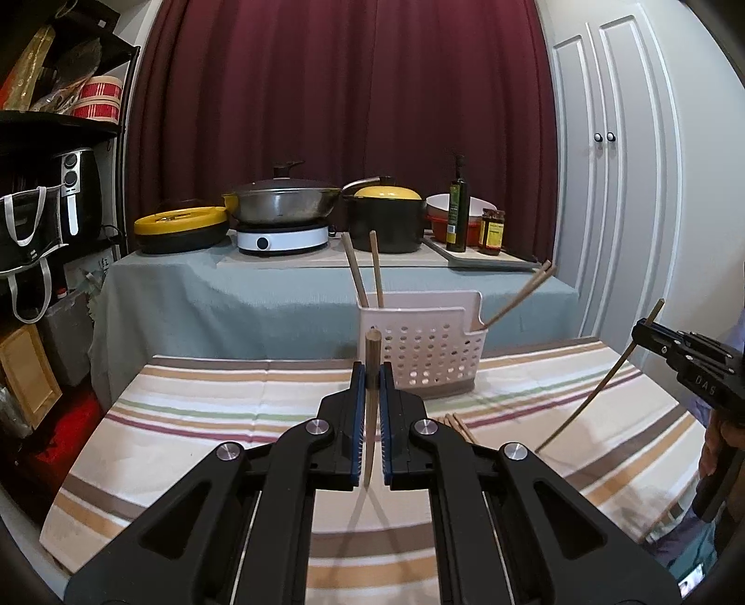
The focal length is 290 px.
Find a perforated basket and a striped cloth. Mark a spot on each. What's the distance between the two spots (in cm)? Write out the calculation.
Perforated basket: at (433, 334), depth ≈ 36.6 cm
Striped cloth: at (371, 545), depth ≈ 19.1 cm
Offset across the image ≈ 19.7 cm
Depth offset = 36.6 − 19.1 = 17.5 cm
Straight-line distance = √(offset across the image² + depth offset²) = √(19.7² + 17.5²) = 26.4 cm
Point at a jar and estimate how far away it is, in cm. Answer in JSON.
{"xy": [492, 219], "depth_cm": 71.3}
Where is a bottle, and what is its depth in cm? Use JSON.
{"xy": [459, 209], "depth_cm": 71.3}
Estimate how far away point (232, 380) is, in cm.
41.8
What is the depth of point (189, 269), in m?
0.544
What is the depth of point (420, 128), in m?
0.951
